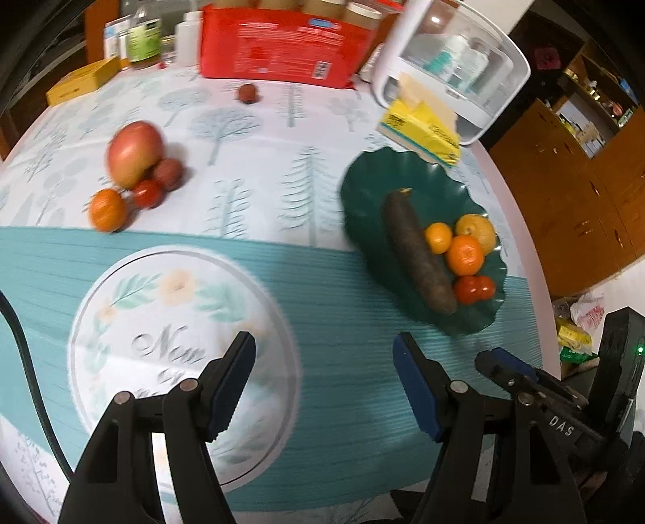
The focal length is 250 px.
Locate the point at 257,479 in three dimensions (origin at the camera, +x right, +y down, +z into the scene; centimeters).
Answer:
(-4.7, 15.4, 13.3)

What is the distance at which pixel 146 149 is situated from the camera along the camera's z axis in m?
0.16

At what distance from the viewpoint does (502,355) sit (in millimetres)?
180

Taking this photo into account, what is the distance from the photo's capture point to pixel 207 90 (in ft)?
0.93

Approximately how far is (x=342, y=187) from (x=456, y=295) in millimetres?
159

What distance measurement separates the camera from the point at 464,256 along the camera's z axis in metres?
0.23

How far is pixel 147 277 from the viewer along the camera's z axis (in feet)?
0.55

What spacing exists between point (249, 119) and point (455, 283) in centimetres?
32.4

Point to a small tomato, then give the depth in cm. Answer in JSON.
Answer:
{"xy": [149, 192], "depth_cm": 17.5}

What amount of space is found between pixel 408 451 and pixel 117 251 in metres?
0.32

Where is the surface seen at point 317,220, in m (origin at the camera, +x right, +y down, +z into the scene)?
(-0.003, -0.052, 0.237)

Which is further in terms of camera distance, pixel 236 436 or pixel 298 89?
pixel 298 89

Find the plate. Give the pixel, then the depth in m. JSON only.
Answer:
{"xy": [363, 192], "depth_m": 0.248}

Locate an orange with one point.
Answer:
(107,210)

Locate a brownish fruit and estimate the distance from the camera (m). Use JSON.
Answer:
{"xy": [169, 173], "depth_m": 0.182}

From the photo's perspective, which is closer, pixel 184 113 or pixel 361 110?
pixel 184 113

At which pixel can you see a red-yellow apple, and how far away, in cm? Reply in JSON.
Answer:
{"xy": [135, 153], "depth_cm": 15.1}

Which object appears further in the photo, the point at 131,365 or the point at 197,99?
the point at 197,99

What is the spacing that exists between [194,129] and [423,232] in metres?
0.29

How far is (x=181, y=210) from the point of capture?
19.9 cm

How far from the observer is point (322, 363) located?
185mm

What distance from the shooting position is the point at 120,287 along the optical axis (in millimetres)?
156

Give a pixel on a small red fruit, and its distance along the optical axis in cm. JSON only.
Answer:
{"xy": [248, 94], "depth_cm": 27.1}
